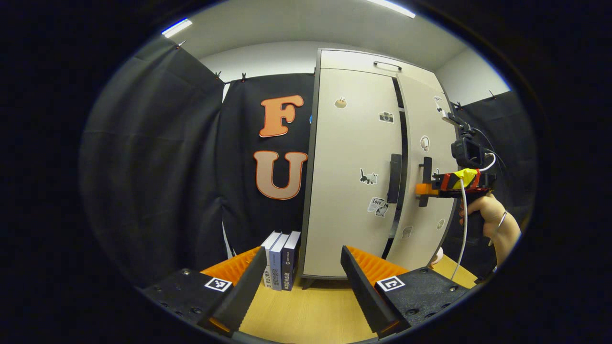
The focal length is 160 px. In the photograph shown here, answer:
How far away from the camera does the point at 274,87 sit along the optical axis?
86.8 cm

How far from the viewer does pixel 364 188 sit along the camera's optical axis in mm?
396

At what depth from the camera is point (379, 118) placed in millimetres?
384

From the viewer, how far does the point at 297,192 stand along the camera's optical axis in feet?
2.84

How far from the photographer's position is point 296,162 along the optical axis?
855 millimetres

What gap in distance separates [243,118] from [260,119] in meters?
0.13

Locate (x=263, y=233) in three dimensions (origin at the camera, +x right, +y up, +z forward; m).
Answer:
(-0.267, -0.440, 0.907)

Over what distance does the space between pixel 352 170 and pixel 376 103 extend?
0.818 ft

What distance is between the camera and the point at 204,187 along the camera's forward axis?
77.6 cm

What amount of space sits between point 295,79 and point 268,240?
1.08m

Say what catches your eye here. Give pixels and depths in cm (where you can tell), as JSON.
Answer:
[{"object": "small handle", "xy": [386, 64]}, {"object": "black vertical handle", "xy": [394, 178], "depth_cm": 35.1}]

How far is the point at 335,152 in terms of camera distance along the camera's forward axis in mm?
404

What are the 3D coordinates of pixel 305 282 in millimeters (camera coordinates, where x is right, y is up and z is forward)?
(5, -545, 521)

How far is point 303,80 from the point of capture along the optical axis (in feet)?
2.81

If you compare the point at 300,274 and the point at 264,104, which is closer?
the point at 300,274

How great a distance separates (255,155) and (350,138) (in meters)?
0.64

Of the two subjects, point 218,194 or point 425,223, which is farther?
point 218,194
